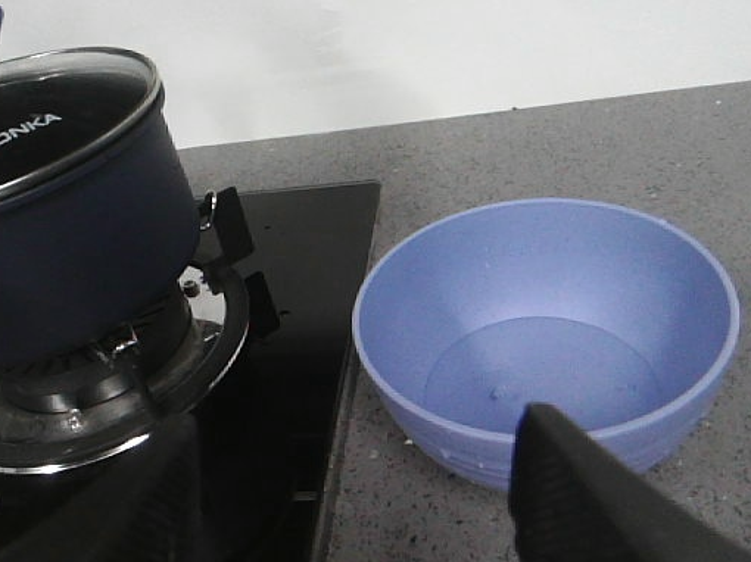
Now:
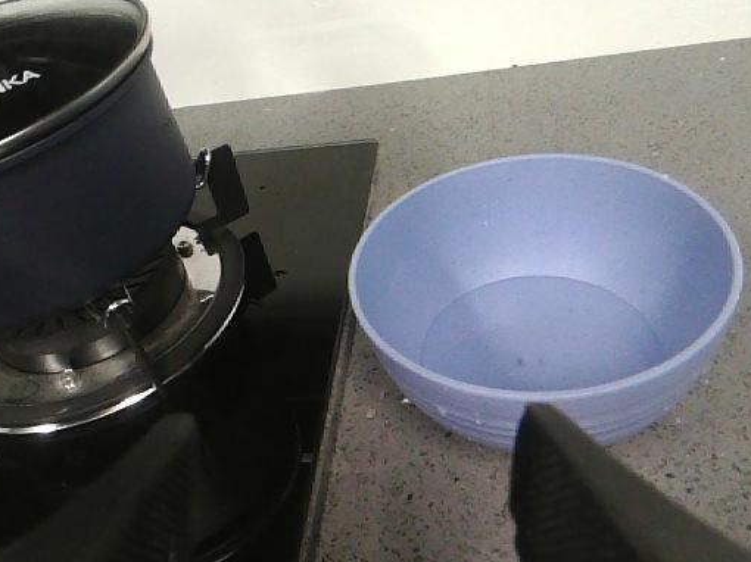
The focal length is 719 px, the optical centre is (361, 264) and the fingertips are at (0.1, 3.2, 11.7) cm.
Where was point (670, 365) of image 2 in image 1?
[671, 408]
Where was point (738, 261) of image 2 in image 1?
[735, 303]
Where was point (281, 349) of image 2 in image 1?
[285, 389]
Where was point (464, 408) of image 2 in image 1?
[466, 451]
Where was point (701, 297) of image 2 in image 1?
[700, 340]
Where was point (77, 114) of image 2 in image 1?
[92, 154]
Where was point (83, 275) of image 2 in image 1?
[92, 312]
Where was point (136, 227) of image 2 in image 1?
[144, 264]
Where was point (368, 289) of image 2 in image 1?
[372, 329]
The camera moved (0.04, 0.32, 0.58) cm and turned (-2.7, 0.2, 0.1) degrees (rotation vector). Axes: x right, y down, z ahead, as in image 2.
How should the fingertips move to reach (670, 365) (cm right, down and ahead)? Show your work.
Match in image 1: (671, 408)
Lens distortion: small
With the camera's turn undone = (671, 408) rotated by (2.7, -0.2, -0.1) degrees = (666, 372)
Parallax in y = 372 - 365 = 7 px, too small to triangulate
Depth by eye ≈ 23.2 cm
Right of the camera = (x - centre x) * depth / focal length = (670 - 361) * 23.2 / 719 = 10.0 cm
Down from the camera = (y - centre y) * depth / focal length = (365 - 264) * 23.2 / 719 = 3.3 cm
Offset = (right, down, depth) - fingertips = (10.0, 3.3, 23.2) - (0.1, 3.2, 11.7) = (9.9, 0.1, 11.5) cm
Between the fingers? no
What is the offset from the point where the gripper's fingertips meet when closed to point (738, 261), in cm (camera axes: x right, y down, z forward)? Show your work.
Match in image 1: (735, 303)
Lens distortion: small
With the camera's turn undone = (735, 303) rotated by (2.7, -0.2, -0.1) degrees = (731, 268)
Parallax in x = 731 - 738 = -7 px, too small to triangulate
Depth by eye ≈ 26.2 cm
Right of the camera = (x - centre x) * depth / focal length = (738 - 361) * 26.2 / 719 = 13.7 cm
Down from the camera = (y - centre y) * depth / focal length = (261 - 264) * 26.2 / 719 = -0.1 cm
Offset = (right, down, depth) - fingertips = (13.7, -0.1, 26.2) - (0.1, 3.2, 11.7) = (13.6, -3.3, 14.5) cm
Between the fingers? no
